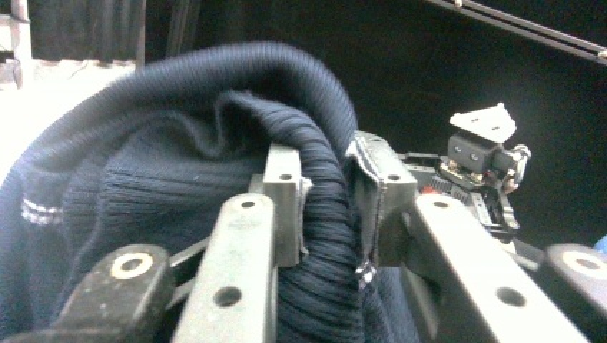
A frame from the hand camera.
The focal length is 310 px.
Prompt: Please tell me whether the point at (484,97) or the navy fabric located at (178,187) is farther from the camera.
Response: The point at (484,97)

Prompt: What depth does the camera see the point at (334,263) at in cm?
Response: 9.0 centimeters

Prompt: How far is the point at (56,133) from me, looking through this camera in cm?
Response: 11.7 centimeters

